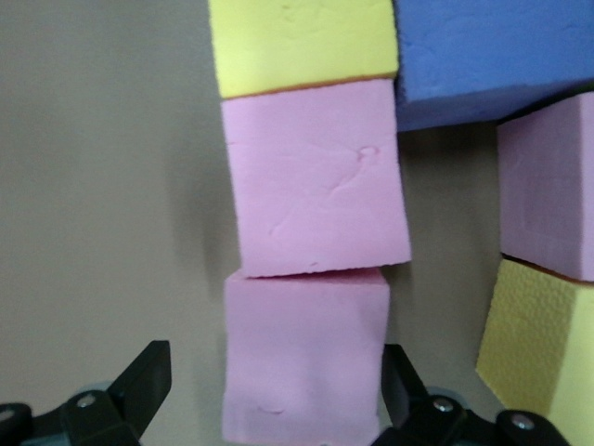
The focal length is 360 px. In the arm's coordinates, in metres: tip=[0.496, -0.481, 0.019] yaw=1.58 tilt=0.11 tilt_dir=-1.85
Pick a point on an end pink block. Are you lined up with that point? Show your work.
End pink block: at (304, 353)
Spot straight below the gripper: (277, 363)
Offset right in the image ≈ 0.016 m
Offset up in the image ≈ 0.019 m
Image right, in the arm's axes = (cos(yaw), sin(yaw)) = (cos(1.58), sin(1.58)) = (-0.009, 1.000)
Image up, in the arm's axes = (-sin(yaw), cos(yaw)) = (-1.000, -0.009)
Move = offset right × image right + offset up × image up = 0.016 × (-0.009, 1.000) + 0.019 × (-1.000, -0.009) = (-0.019, 0.016) m
Target = tip + move = (0.496, -0.481) + (-0.019, 0.016) = (0.477, -0.465) m
Length of the move = √((-0.019)² + 0.016²) = 0.025 m
Lined up (within 0.02 m)? 0.025 ≥ 0.02, so no
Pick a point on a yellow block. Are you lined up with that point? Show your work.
Yellow block: at (301, 42)
Spot straight below the gripper: (277, 363)
Offset right in the image ≈ 0.017 m
Offset up in the image ≈ 0.125 m
Image right, in the arm's axes = (cos(yaw), sin(yaw)) = (cos(1.58), sin(1.58)) = (-0.009, 1.000)
Image up, in the arm's axes = (-sin(yaw), cos(yaw)) = (-1.000, -0.009)
Move = offset right × image right + offset up × image up = 0.017 × (-0.009, 1.000) + 0.125 × (-1.000, -0.009) = (-0.125, 0.016) m
Target = tip + move = (0.496, -0.481) + (-0.125, 0.016) = (0.371, -0.465) m
Length of the move = √((-0.125)² + 0.016²) = 0.126 m
Lined up (within 0.02 m)? 0.126 ≥ 0.02, so no
